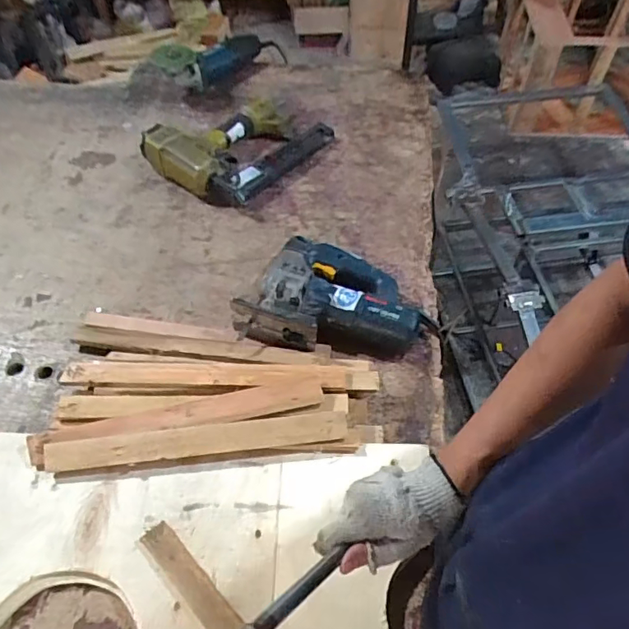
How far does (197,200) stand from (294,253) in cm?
26.0

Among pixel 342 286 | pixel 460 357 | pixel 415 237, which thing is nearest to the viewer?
pixel 342 286

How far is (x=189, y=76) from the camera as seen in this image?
1.090 m

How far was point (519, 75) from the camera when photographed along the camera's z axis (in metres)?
2.125

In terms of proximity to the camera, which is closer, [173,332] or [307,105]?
[173,332]

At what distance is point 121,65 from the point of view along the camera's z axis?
210.8 centimetres

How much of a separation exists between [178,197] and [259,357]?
15.48 inches

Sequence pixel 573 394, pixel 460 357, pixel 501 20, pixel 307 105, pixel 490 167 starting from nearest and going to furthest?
pixel 573 394
pixel 307 105
pixel 460 357
pixel 490 167
pixel 501 20

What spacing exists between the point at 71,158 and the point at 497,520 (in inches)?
39.11

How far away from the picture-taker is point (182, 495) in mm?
604

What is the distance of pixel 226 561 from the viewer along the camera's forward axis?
0.554 metres

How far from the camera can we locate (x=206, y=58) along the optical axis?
1.098 metres

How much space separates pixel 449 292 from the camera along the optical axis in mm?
1670

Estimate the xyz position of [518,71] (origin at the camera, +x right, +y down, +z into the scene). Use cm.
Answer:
(79.8, -93.4, 211.4)

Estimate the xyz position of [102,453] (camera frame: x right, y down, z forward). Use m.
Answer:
(-0.259, 0.171, 0.619)

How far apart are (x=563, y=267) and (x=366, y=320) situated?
1178 millimetres

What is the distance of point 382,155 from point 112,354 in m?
0.594

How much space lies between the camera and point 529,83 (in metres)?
1.951

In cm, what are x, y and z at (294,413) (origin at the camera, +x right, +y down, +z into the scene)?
(-2.4, 12.6, 63.3)

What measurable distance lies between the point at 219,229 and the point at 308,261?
0.205 meters

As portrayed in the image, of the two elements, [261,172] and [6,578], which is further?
[261,172]

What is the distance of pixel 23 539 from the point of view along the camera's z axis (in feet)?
1.896
